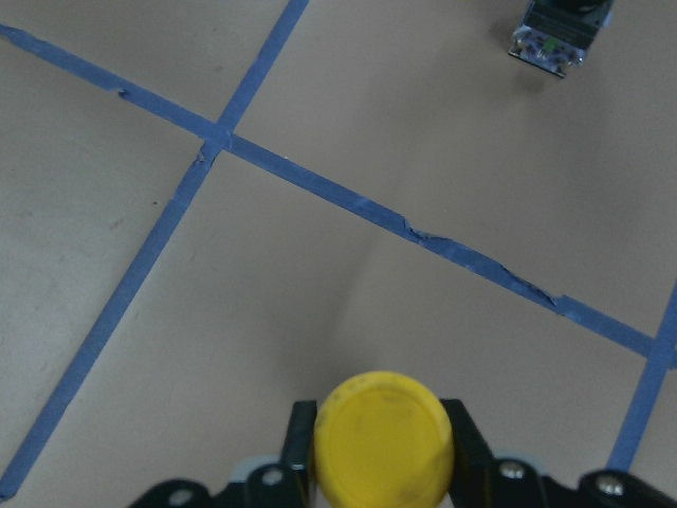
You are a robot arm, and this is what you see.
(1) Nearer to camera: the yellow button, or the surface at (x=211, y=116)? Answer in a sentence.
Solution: Comparing the yellow button with the surface at (x=211, y=116), the nearer to the camera is the yellow button.
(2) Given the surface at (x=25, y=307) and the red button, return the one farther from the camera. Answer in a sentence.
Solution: I can't tell, because I don't see any red button.
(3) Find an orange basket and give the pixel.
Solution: This image doesn't seem to have an orange basket in it.
